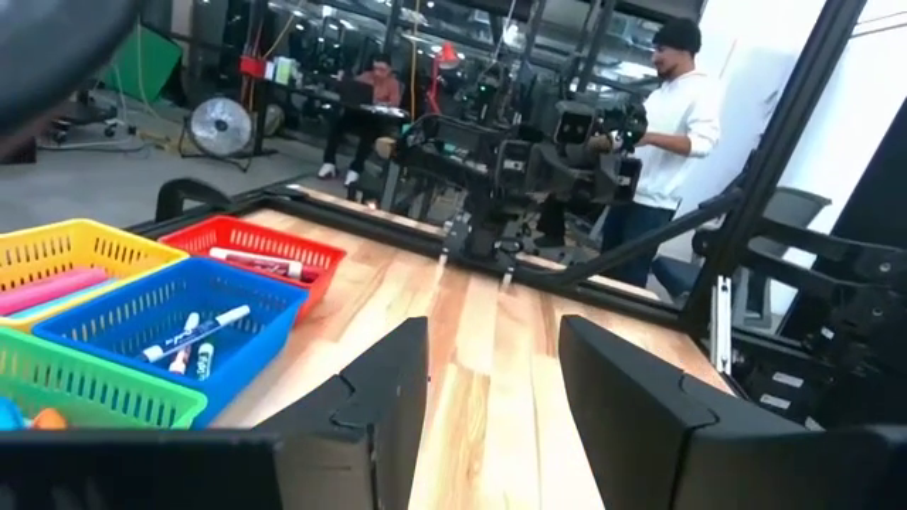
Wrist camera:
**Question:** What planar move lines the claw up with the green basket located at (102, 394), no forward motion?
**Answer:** 21.2 centimetres to the left, 10.6 centimetres down

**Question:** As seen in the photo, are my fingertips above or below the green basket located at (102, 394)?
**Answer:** above

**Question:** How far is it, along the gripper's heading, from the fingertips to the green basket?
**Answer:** approximately 12.0 centimetres

